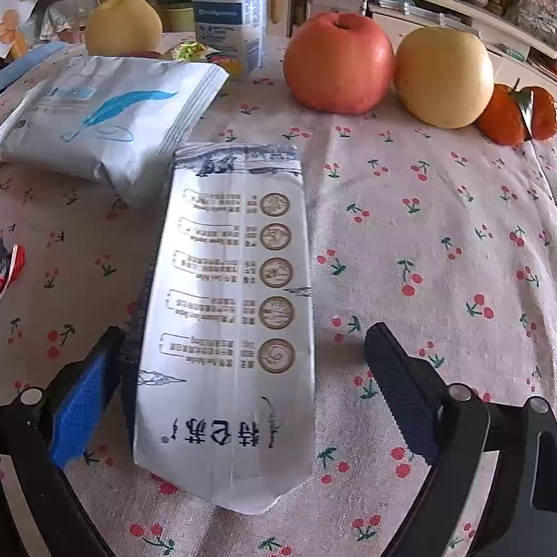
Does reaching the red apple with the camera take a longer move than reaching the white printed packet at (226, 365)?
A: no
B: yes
B
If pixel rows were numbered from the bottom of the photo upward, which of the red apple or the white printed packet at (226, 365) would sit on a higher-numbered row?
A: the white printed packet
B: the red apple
B
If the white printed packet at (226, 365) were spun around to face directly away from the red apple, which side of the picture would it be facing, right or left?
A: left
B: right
A
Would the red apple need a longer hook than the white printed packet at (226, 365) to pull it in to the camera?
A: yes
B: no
A
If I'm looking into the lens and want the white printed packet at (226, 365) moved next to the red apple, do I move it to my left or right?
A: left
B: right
A
